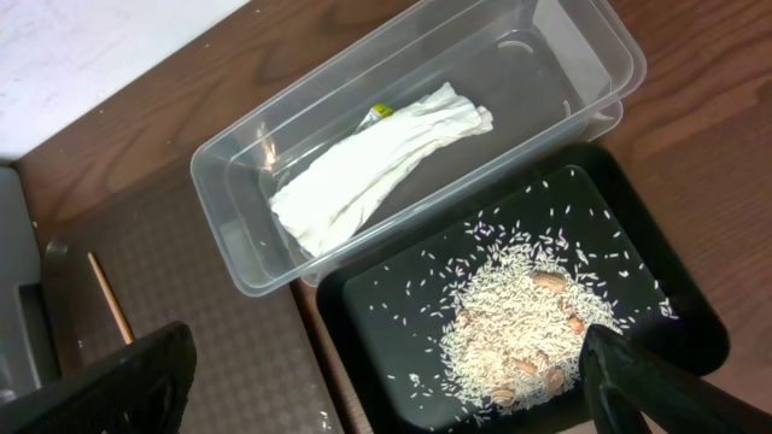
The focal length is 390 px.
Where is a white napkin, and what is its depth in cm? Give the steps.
Position in the image: (326, 204)
Edges: (288, 232), (464, 97)
Size in the image = √((464 - 288)² + (232 - 97)²) = 222 px
True size ≈ 19.6 cm
Distance from the camera = focal length · true size / size in the image = 390 · 19.6 / 222 = 34.4 cm
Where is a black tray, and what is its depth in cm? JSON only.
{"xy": [381, 345], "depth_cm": 36.5}
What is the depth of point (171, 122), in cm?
45.0
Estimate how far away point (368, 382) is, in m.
0.354
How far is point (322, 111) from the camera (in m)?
0.342
